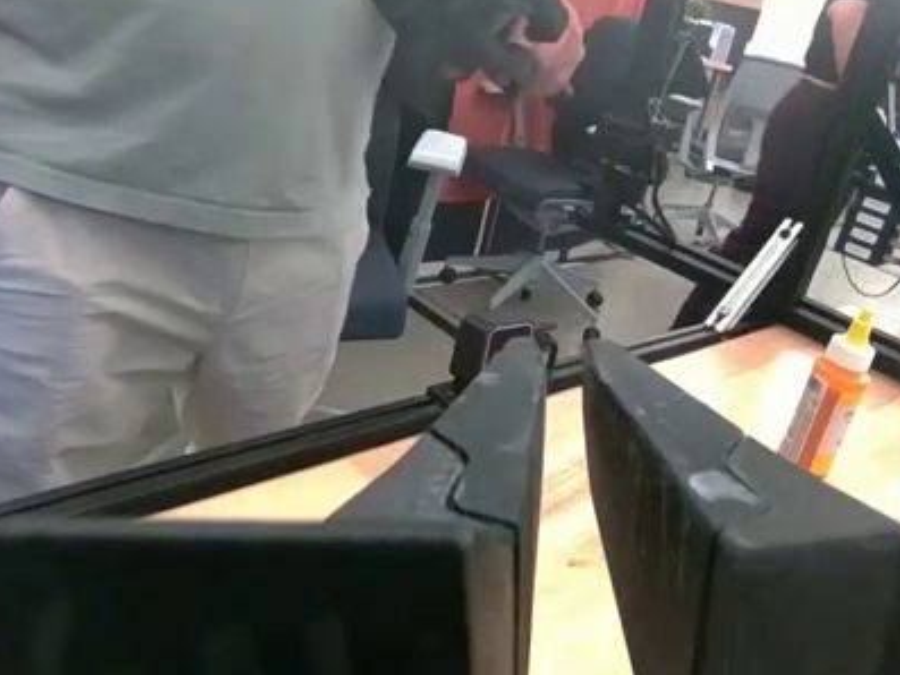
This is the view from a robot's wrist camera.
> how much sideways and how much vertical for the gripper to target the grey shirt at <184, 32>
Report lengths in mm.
left by 190 mm, up by 36 mm
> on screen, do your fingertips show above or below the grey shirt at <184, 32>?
below
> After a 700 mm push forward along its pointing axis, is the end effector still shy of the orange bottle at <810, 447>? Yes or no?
no
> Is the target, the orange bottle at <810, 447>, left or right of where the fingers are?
right
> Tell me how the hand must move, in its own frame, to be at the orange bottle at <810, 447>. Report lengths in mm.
right by 189 mm, down by 207 mm, forward by 293 mm
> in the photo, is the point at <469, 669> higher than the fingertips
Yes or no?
no
